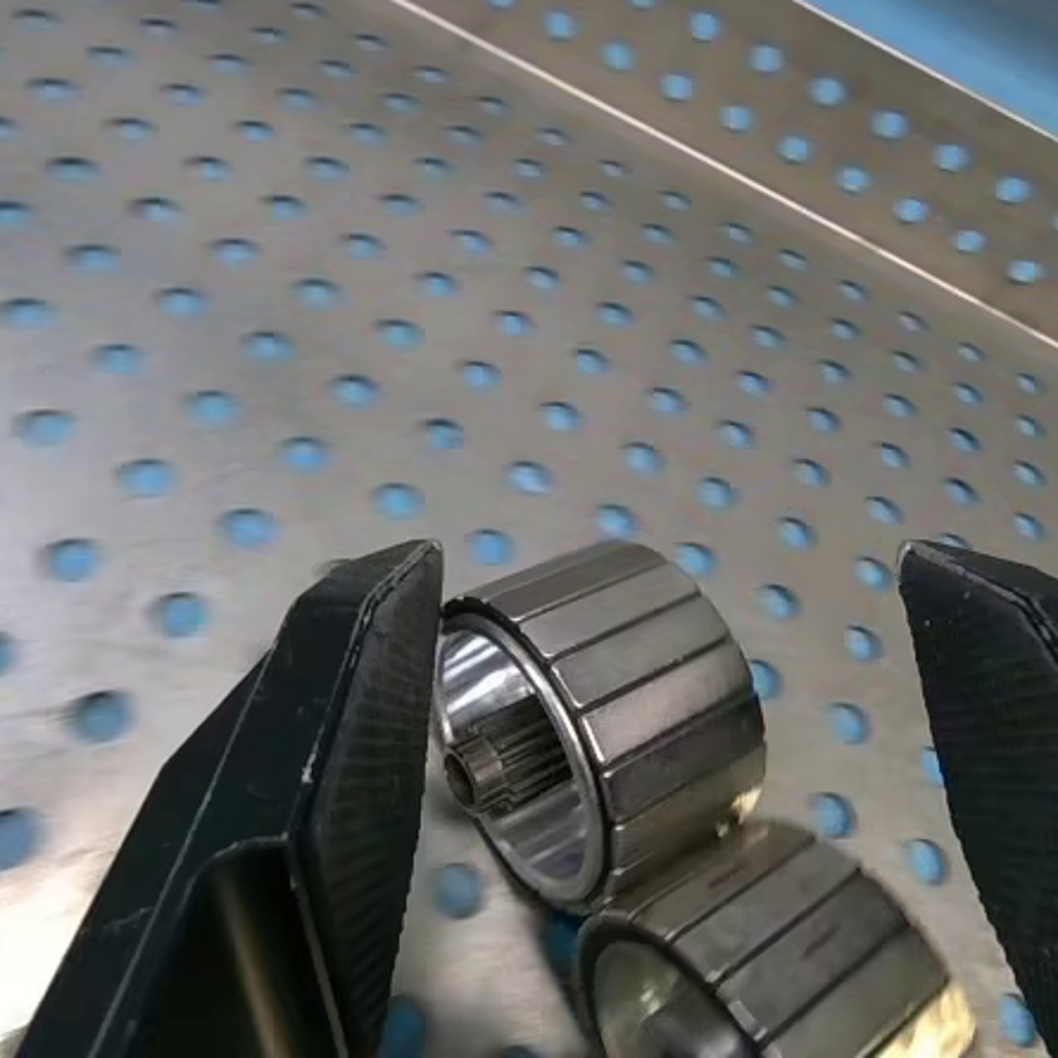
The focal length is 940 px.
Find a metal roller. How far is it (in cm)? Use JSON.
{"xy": [595, 702], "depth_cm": 9.1}
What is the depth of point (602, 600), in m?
0.101
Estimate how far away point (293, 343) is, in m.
0.150
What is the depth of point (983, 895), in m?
0.084
